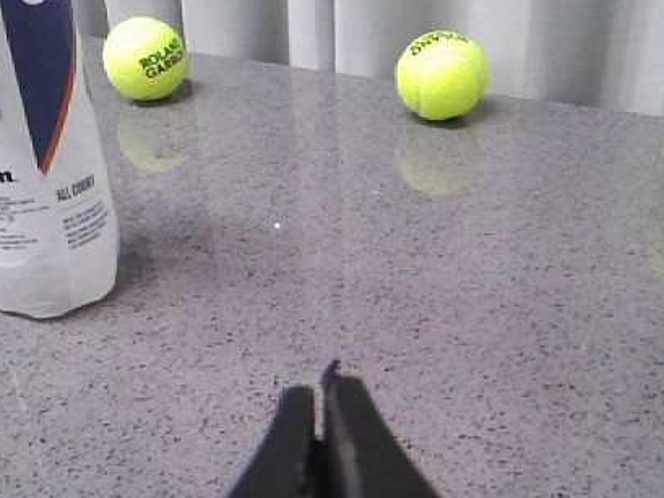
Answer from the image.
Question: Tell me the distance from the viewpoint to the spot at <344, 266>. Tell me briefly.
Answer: Estimated at 0.450 m.

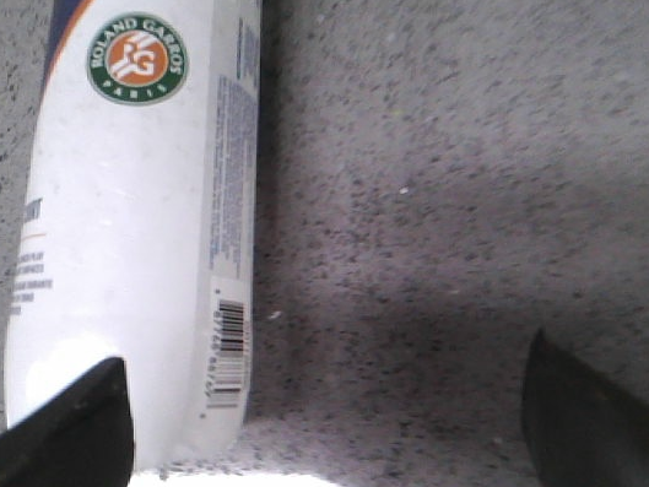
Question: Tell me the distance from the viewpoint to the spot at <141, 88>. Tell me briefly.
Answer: Estimated at 0.174 m.

